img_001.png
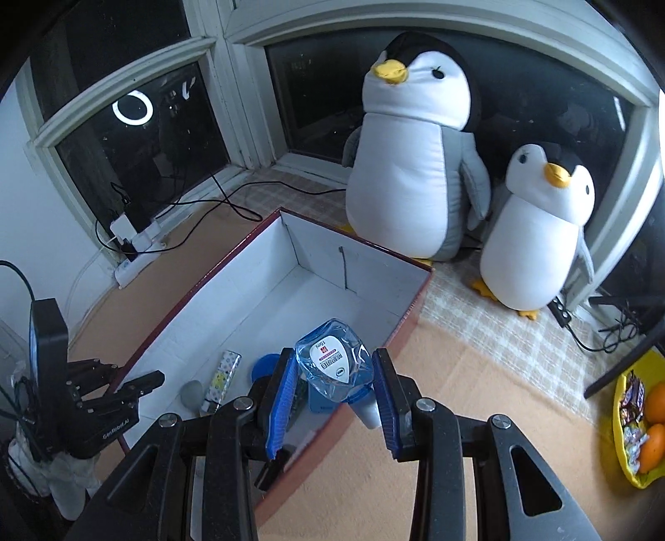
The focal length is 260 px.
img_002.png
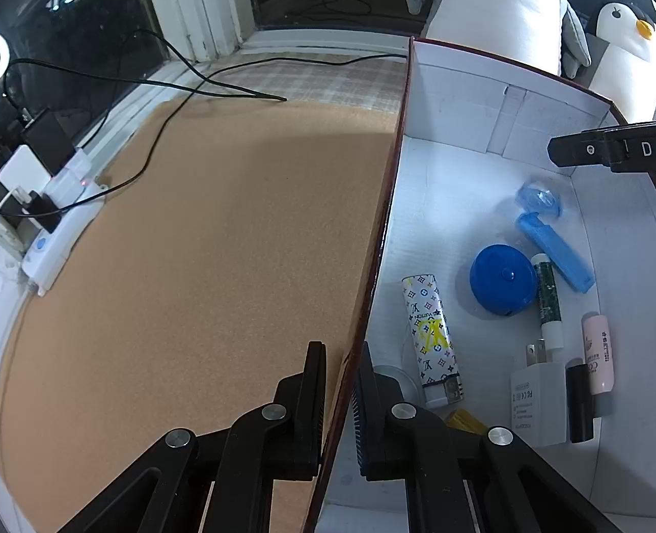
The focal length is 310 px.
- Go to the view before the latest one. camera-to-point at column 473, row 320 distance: 11.3 inches.
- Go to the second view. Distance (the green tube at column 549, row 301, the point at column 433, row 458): 6.5 inches.
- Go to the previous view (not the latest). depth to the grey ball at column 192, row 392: 10.4 inches.
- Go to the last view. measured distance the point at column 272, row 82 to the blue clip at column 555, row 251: 14.7 inches.
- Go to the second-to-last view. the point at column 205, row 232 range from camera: 17.9 inches.
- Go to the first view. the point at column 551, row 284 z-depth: 8.5 inches.
